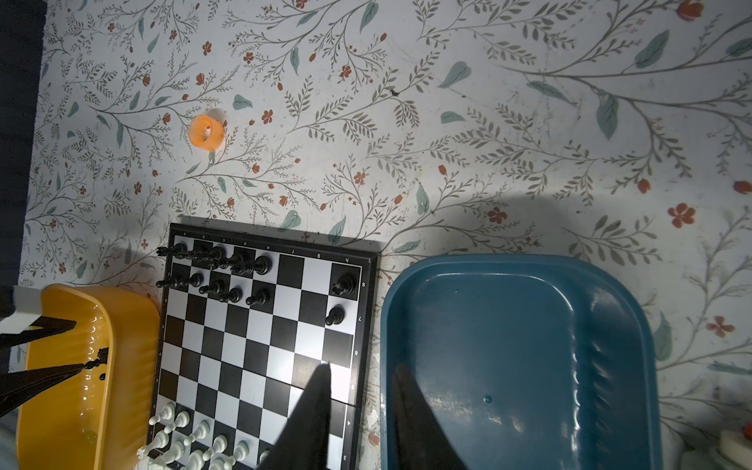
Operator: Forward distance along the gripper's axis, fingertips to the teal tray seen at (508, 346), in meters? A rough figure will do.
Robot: Looks like 0.10 meters.
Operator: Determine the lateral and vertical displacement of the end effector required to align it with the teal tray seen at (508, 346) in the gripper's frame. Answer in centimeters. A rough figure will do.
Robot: In the tool frame, pointing the fingers straight at the teal tray seen at (508, 346) calls for a shift of 13 centimeters to the right and 10 centimeters down.
